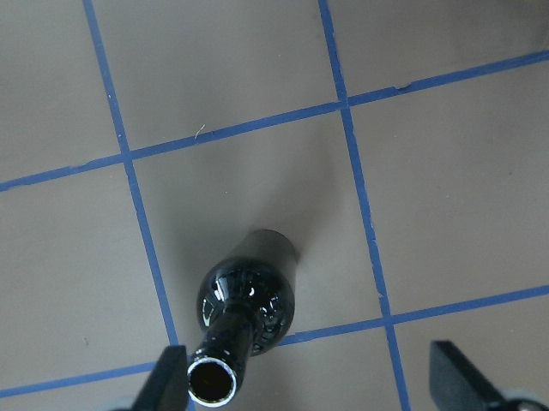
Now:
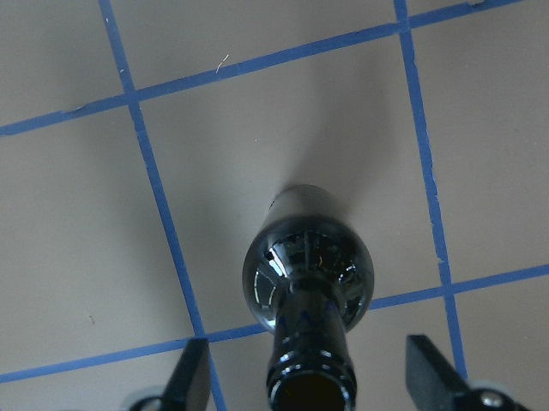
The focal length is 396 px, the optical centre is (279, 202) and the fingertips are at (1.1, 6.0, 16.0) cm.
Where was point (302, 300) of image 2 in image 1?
[228, 319]
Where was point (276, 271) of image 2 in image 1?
[217, 297]
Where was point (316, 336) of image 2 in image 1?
[225, 342]
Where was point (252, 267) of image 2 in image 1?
[202, 295]
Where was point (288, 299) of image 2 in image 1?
[219, 318]
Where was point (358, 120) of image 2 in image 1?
[309, 178]
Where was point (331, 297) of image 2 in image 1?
[250, 319]
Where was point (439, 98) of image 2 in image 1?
[374, 161]
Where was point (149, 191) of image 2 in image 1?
[138, 232]
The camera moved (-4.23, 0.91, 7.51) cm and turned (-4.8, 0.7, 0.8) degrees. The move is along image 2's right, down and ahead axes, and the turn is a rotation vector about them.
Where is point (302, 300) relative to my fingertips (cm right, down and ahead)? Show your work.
Match in image 1: (228, 319)
Lens distortion: small
With the camera's turn undone = (228, 319) rotated by (4.8, -0.7, -0.8) degrees = (226, 285)
Shift in x = 226 - 302 = -76 px
Pixels from centre = 226 - 279 = -53 px
Depth = (focal length * move right - pixels from centre * move ahead) / shift = (396 * (-4.23) - (-53) * 7.51) / (-76) = (-1675.08 - (-398.03)) / (-76) = -1277.05 / (-76) = 16.8 cm
Right of the camera = (x - centre x) * depth / focal length = (302 - 279) * 16.8 / 396 = 1.0 cm
Down from the camera = (y - centre y) * depth / focal length = (300 - 202) * 16.8 / 396 = 4.2 cm
Offset = (right, down, depth) - fingertips = (1.0, 4.2, 16.8) - (1.1, 6.0, 16.0) = (-0.1, -1.8, 0.8) cm
Between the fingers? maybe
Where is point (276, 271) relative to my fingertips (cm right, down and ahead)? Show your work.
Match in image 1: (217, 297)
Lens distortion: small
With the camera's turn undone = (217, 297) rotated by (4.8, -0.7, -0.8) degrees = (214, 264)
Shift in x = 214 - 276 = -62 px
Pixels from centre = 214 - 279 = -65 px
Depth = (focal length * move right - pixels from centre * move ahead) / shift = (396 * (-4.23) - (-65) * 7.51) / (-62) = (-1675.08 - (-488.15)) / (-62) = -1186.93 / (-62) = 19.1 cm
Right of the camera = (x - centre x) * depth / focal length = (276 - 279) * 19.1 / 396 = -0.1 cm
Down from the camera = (y - centre y) * depth / focal length = (271 - 202) * 19.1 / 396 = 3.3 cm
Offset = (right, down, depth) - fingertips = (-0.1, 3.3, 19.1) - (1.1, 6.0, 16.0) = (-1.2, -2.7, 3.1) cm
Between the fingers? no
